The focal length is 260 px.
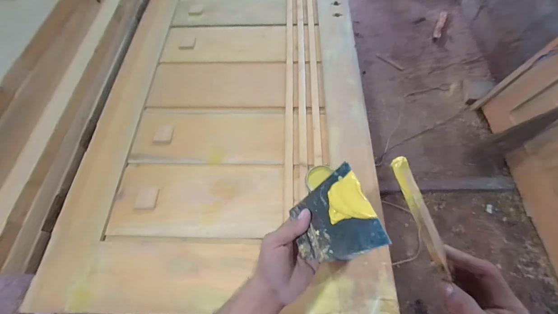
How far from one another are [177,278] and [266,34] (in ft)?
3.046

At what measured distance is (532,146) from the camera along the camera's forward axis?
60.60 inches

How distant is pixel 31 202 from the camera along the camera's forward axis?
0.671m

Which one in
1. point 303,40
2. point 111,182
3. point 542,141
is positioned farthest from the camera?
point 542,141

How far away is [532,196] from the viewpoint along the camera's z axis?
59.81 inches

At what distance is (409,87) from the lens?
1.974 m

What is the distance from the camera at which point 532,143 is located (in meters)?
1.533

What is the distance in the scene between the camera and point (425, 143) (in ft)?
6.385

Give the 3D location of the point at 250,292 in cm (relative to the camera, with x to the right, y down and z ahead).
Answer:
(-3.7, 17.9, 34.4)

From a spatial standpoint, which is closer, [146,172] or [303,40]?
[146,172]

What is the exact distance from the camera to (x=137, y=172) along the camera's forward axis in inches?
30.74

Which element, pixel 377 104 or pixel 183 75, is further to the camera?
pixel 377 104

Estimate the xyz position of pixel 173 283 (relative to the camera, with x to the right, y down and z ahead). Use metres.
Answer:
(-0.253, 0.304, 0.624)

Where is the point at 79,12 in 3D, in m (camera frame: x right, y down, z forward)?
(-0.684, -0.494, 0.890)

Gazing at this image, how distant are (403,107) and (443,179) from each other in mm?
593

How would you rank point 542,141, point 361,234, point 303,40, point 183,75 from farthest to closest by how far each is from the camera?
point 542,141 → point 303,40 → point 183,75 → point 361,234

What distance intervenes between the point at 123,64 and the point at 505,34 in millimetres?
2397

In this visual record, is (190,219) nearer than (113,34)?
Yes

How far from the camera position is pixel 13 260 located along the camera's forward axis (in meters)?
0.613

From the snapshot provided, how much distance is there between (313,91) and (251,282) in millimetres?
701

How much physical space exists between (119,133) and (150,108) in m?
0.124

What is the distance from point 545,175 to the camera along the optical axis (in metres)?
1.465

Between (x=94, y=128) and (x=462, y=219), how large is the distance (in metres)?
1.978
